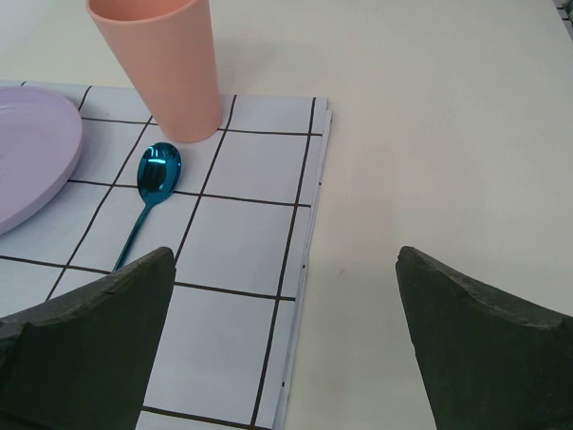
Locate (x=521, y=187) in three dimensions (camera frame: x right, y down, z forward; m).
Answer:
(0.198, -0.023, 0.309)

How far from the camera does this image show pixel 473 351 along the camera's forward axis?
8.9cm

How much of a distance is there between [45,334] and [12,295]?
0.259 m

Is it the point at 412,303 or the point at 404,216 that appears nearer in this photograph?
the point at 412,303

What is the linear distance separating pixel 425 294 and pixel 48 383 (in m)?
0.102

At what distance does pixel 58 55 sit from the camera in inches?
18.28

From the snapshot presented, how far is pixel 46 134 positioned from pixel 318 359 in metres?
0.336

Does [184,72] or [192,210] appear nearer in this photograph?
[184,72]

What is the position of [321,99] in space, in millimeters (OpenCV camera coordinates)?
(36, -119, 380)

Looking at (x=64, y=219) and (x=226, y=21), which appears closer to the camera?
(x=64, y=219)

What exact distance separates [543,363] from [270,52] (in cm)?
44.4

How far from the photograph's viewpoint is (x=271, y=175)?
328 millimetres

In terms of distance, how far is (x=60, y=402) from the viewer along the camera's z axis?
0.075 m

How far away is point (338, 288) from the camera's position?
265 mm

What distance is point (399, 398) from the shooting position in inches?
8.73

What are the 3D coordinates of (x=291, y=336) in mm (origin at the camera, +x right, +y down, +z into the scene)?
(3, 80, 246)

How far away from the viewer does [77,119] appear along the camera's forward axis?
1.154 ft

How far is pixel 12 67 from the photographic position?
0.453 m

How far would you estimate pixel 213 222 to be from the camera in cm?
30.3

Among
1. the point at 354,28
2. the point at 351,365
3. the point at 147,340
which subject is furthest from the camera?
the point at 354,28

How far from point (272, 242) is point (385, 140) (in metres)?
0.151

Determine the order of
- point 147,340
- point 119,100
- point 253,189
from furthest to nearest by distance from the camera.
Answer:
point 119,100 → point 253,189 → point 147,340

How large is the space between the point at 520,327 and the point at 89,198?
1.099 feet
